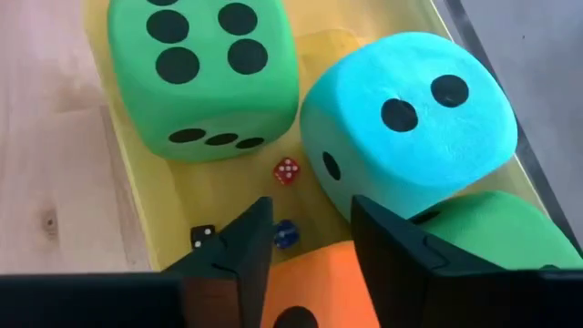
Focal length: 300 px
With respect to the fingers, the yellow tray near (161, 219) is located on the left.
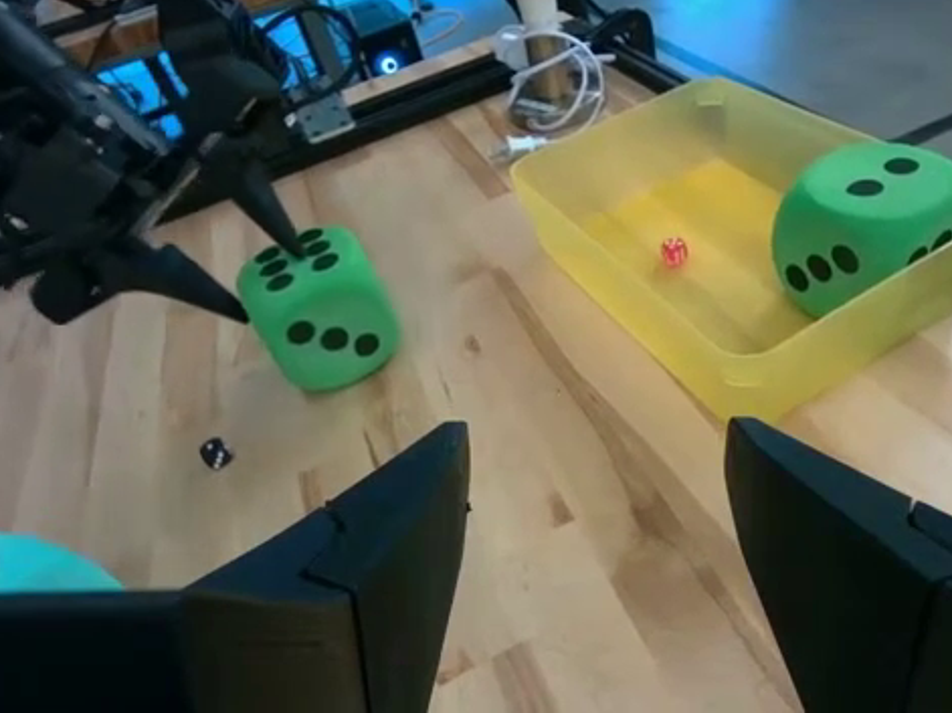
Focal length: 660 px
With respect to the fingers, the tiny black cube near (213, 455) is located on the left.
